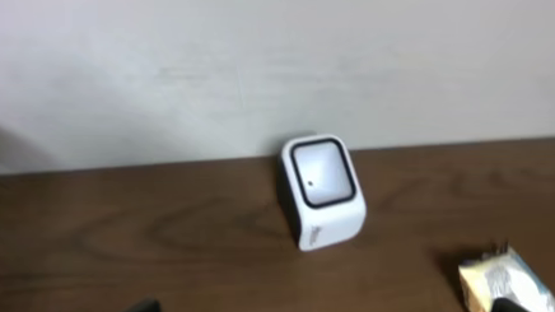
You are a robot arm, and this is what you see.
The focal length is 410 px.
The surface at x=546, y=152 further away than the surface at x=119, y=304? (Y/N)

Y

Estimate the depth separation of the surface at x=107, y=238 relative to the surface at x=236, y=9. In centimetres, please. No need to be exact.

8 cm

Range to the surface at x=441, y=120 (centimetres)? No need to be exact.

63 cm

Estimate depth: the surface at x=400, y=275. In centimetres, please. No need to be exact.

51 cm

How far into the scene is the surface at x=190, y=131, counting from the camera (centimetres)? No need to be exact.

53 cm

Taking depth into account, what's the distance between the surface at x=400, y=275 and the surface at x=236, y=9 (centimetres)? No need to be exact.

37 cm

